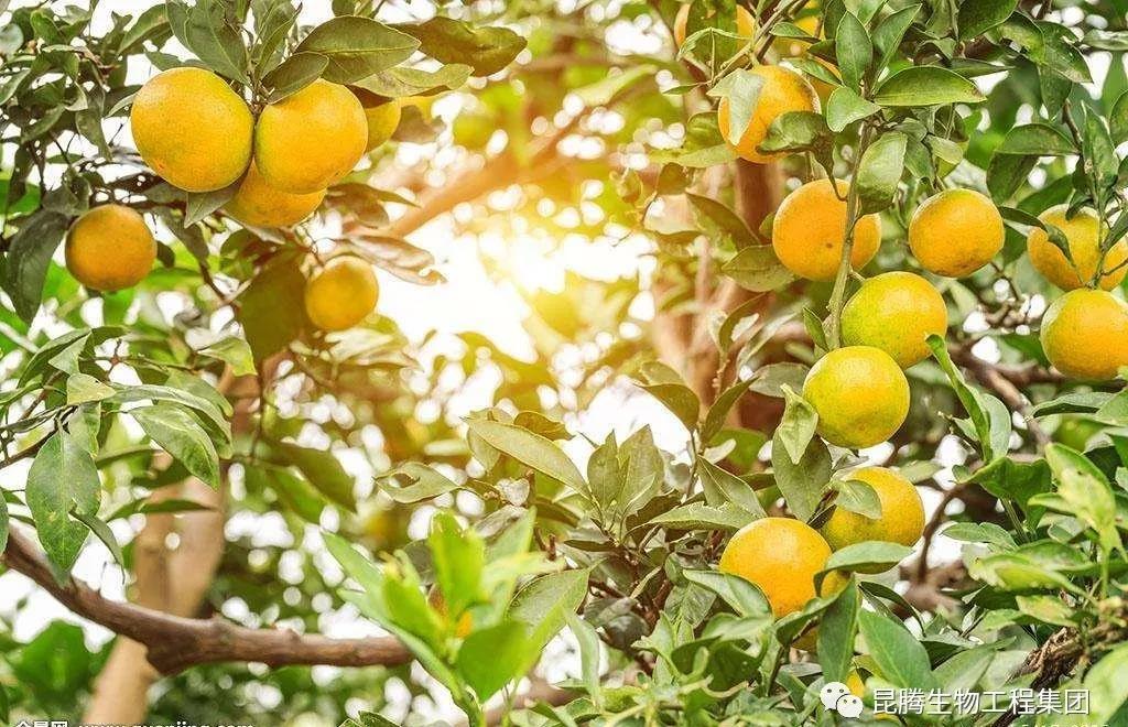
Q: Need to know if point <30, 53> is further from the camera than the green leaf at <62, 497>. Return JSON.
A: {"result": true}
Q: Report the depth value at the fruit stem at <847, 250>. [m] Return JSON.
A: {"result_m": 0.898}
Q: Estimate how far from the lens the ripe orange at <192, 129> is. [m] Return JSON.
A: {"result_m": 0.928}
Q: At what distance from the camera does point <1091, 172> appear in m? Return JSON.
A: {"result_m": 0.959}
